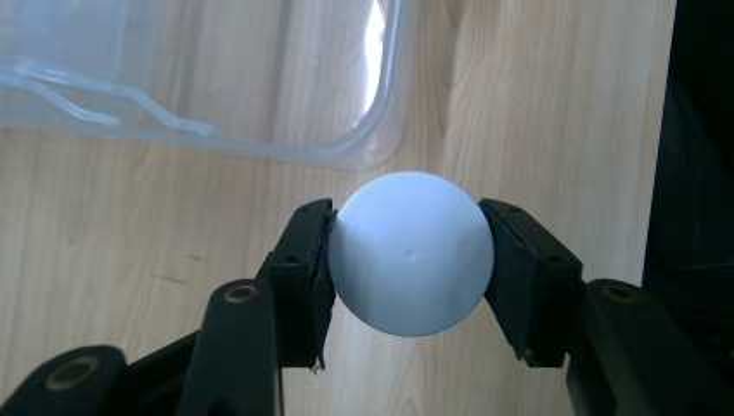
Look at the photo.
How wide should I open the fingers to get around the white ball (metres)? 0.039 meters
